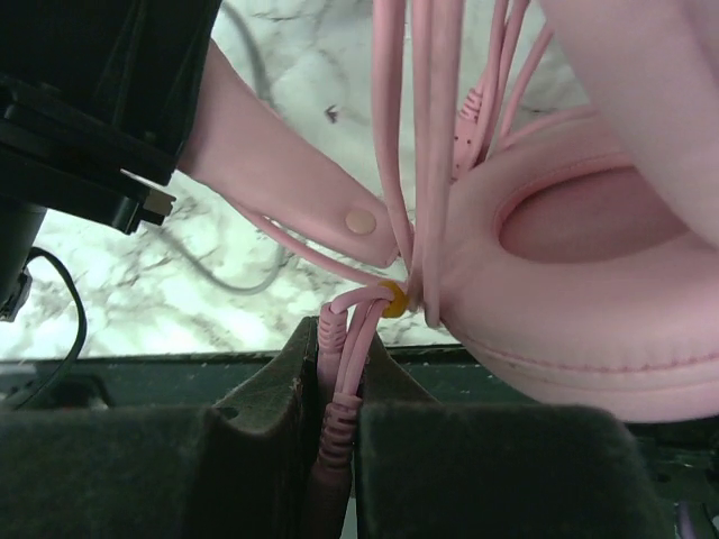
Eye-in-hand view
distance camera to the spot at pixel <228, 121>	0.155 metres.
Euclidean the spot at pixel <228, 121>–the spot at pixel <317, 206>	0.043 metres.
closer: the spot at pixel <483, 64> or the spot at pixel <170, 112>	The spot at pixel <170, 112>.
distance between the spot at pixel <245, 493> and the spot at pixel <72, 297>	0.411 metres.
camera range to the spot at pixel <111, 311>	0.374 metres.
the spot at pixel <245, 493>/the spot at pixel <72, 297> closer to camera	The spot at pixel <245, 493>.
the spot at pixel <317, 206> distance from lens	0.167 metres.
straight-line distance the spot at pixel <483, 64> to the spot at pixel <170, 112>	0.130 metres.
